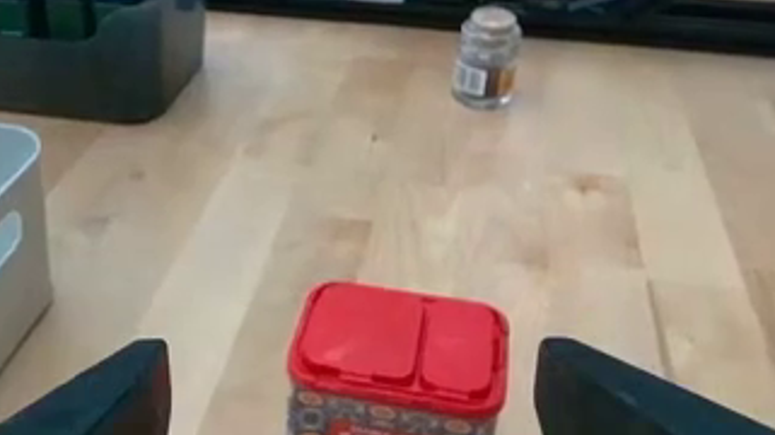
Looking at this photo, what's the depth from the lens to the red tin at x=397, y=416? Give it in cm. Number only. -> 23.4
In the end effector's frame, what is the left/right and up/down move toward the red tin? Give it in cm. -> right by 2.6, then down by 7.2
